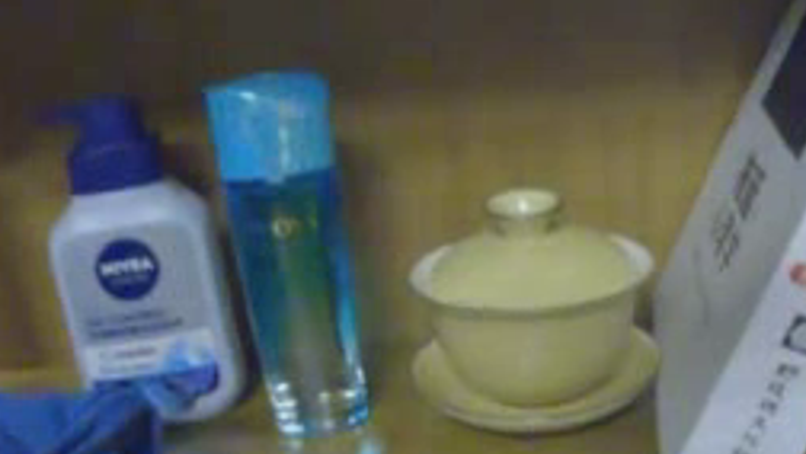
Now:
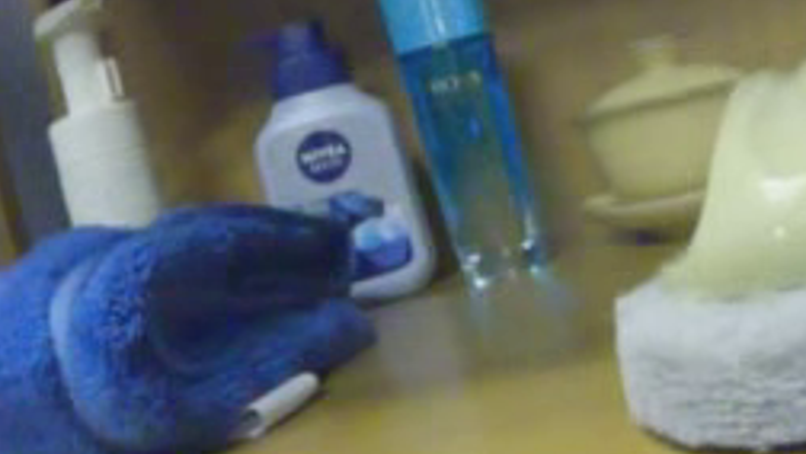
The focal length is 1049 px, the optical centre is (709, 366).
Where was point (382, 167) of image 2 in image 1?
[193, 287]
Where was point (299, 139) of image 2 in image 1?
[100, 246]
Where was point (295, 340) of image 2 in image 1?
out of view
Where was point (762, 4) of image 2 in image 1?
[652, 123]
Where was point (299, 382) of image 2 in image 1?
out of view
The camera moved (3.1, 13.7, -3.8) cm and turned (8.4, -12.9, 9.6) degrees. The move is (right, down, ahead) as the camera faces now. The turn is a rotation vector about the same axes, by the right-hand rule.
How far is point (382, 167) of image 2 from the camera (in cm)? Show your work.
In image 1: (193, 287)
Lens distortion: too large to triangulate
Estimated depth ≈ 40.3 cm
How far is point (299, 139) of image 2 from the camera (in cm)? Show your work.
In image 1: (100, 246)
Lens distortion: too large to triangulate
Estimated depth ≈ 39.2 cm
